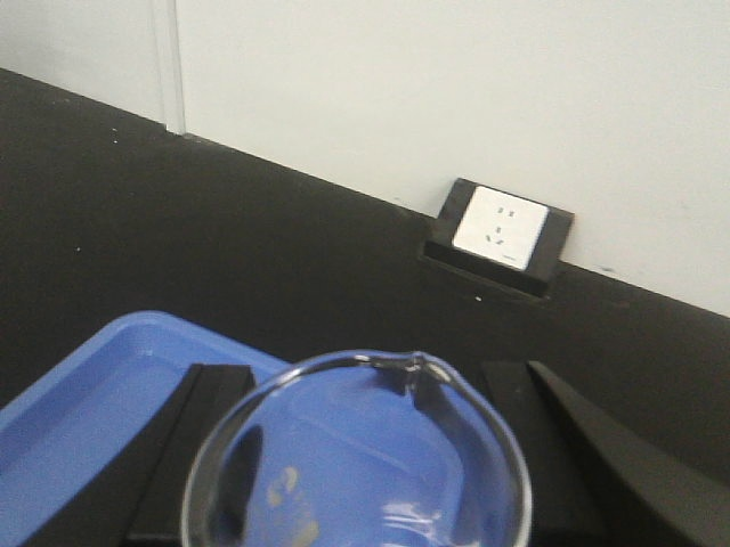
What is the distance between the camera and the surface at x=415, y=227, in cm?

70.9

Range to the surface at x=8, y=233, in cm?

60.5

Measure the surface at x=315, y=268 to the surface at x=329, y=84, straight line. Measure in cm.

24.5

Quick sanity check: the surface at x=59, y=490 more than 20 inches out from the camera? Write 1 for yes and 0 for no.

0

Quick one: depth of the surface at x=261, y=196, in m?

0.727

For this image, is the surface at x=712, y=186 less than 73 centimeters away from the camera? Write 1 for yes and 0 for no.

1

